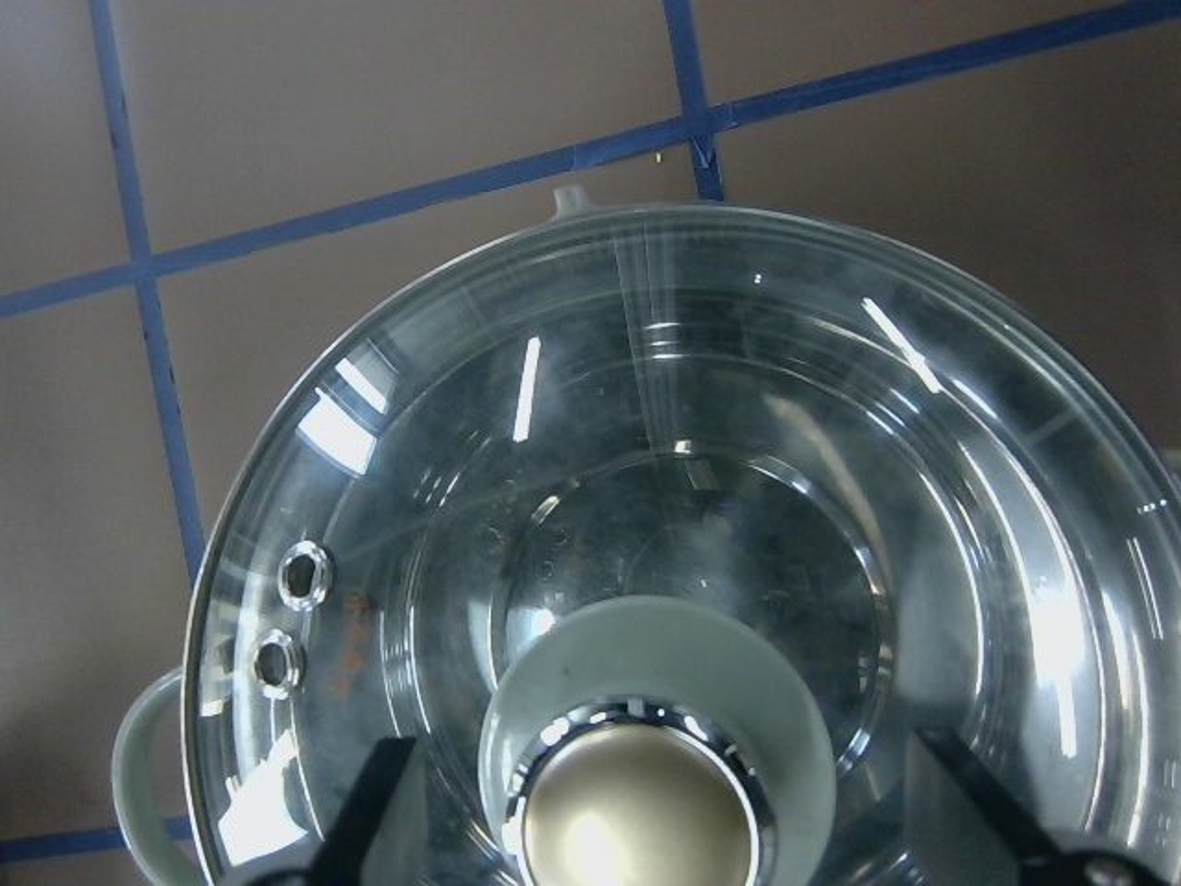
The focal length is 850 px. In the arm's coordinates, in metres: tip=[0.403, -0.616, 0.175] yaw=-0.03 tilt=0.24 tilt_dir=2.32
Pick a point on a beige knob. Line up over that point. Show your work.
Beige knob: pixel (633, 807)
Where the gripper would land: (659, 757)
Gap right in the picture ≈ -0.002 m
Gap up in the picture ≈ -0.001 m
Picture right, in the arm's axes = (cos(yaw), sin(yaw)) = (cos(-0.03), sin(-0.03)) = (1.000, -0.030)
Picture up, in the arm's axes = (-sin(yaw), cos(yaw)) = (0.030, 1.000)
Move = gap right × picture right + gap up × picture up = -0.002 × (1.000, -0.030) + (-0.001) × (0.030, 1.000) = (-0.002, -0.001) m
Target = tip + move = (0.403, -0.616) + (-0.002, -0.001) = (0.401, -0.617) m
Distance to move = √((-0.002)² + (-0.001)²) = 0.002 m
Lined up before the move (within 0.02 m)? 0.002 < 0.02, so yes
